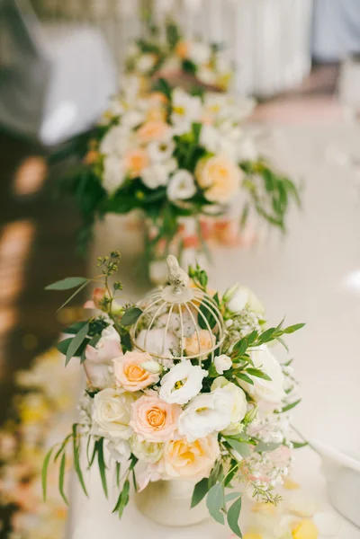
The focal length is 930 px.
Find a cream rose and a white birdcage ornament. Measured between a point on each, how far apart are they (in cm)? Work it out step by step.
Cream rose: at (265, 385), depth ≈ 112.4 cm
White birdcage ornament: at (178, 321), depth ≈ 119.3 cm
Gap across the image ≈ 12.9 cm
Depth gap = 119.3 − 112.4 = 6.9 cm
Total distance = √(gap across the image² + depth gap²) = √(12.9² + 6.9²) = 14.6 cm
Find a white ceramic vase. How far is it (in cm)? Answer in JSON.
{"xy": [170, 503], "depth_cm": 120.8}
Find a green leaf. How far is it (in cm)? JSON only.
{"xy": [102, 464], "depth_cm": 120.3}
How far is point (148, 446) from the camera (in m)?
1.112
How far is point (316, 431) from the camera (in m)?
1.363
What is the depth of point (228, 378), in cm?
113.3
